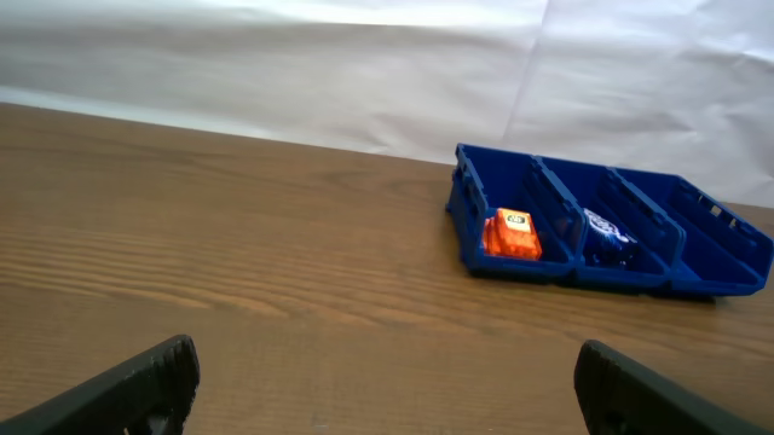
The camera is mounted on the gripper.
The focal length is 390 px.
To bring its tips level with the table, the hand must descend 16.4 centimetres.
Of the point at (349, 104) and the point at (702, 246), the point at (349, 104) is higher.
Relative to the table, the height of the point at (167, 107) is 2.7 centimetres.
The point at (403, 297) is 0.0 centimetres above the table.
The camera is 24.5 centimetres above the table.
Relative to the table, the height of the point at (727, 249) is 5.2 centimetres.
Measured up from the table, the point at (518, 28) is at 20.8 centimetres.
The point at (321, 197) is 0.0 centimetres above the table.
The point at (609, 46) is 20.6 centimetres above the table.
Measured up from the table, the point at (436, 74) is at 13.5 centimetres.
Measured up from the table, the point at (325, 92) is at 8.5 centimetres.
